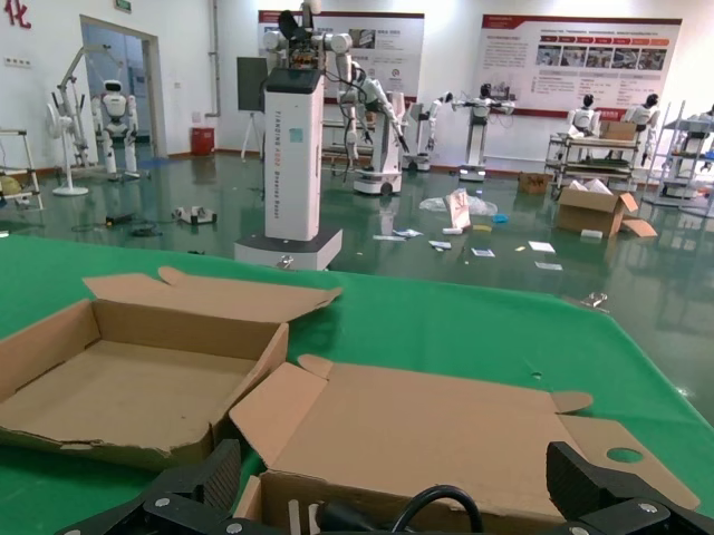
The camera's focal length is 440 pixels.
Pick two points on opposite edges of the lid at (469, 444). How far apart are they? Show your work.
Physical size ≈ 32.6 cm
Endpoints: (230, 412), (671, 471)
Size in the image = √((671 - 230)² + (471 - 412)²) = 445 px
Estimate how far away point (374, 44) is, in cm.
661.8
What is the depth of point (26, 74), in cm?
469.8
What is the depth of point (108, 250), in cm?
83.9
